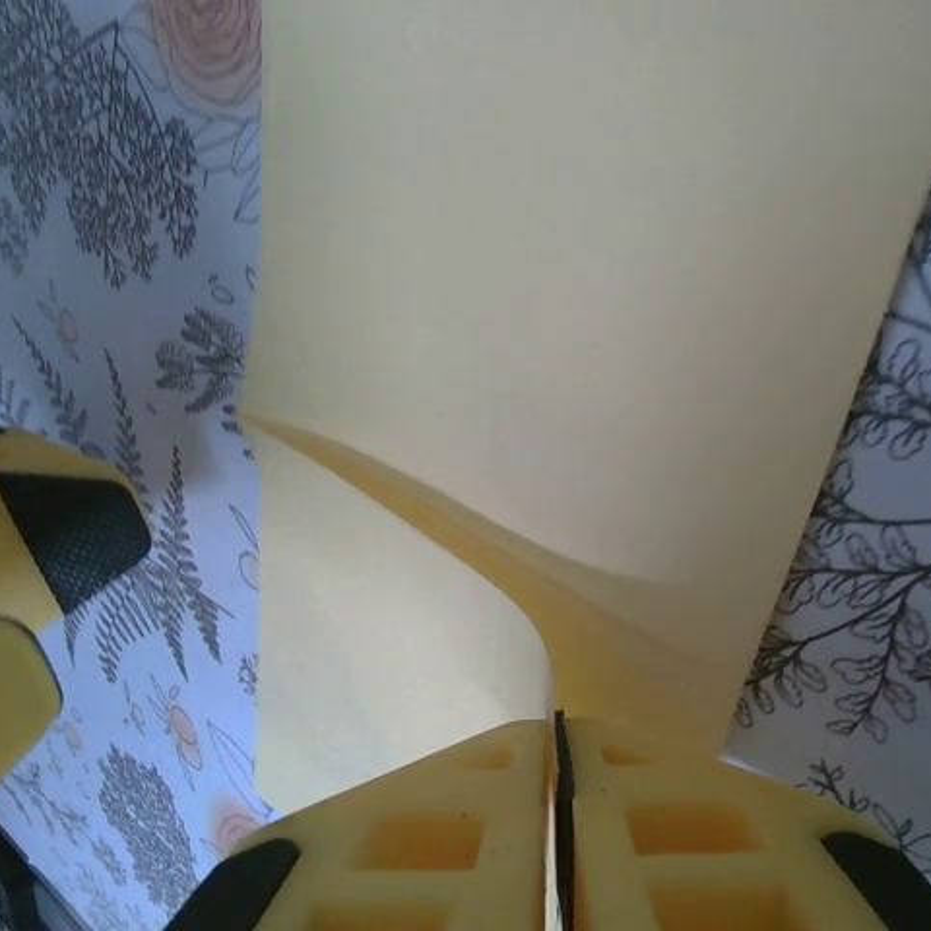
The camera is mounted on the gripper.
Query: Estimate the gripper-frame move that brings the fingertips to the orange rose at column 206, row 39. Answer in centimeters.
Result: Left: 5.4 cm, up: 8.2 cm and forward: 6.6 cm
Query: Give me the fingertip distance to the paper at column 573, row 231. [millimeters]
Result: ~63 mm
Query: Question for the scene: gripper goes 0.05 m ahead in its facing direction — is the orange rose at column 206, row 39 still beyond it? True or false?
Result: True
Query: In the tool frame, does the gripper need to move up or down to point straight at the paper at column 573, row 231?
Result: Up
